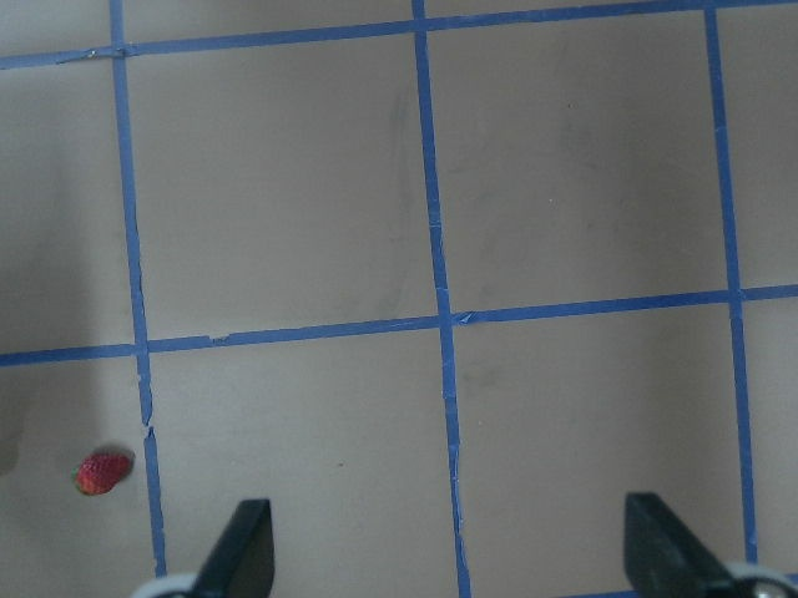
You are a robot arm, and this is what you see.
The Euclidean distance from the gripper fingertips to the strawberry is 0.37m.
